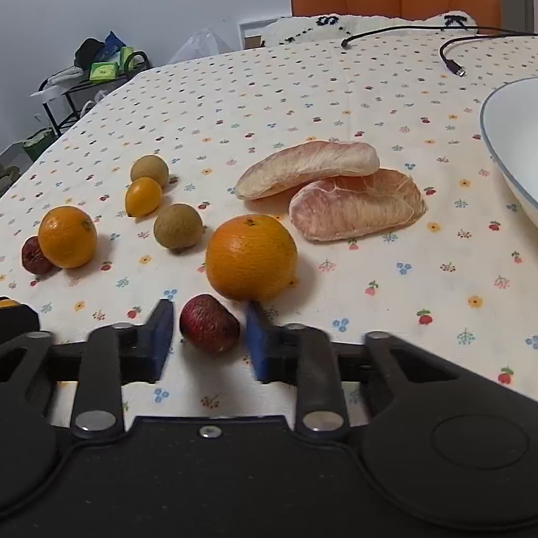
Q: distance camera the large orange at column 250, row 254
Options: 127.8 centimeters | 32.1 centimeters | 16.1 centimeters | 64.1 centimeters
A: 16.1 centimeters
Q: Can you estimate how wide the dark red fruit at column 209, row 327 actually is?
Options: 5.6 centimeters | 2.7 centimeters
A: 2.7 centimeters
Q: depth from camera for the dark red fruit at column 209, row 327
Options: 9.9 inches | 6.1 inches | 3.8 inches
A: 6.1 inches
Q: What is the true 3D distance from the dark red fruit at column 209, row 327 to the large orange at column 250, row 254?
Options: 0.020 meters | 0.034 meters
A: 0.034 meters
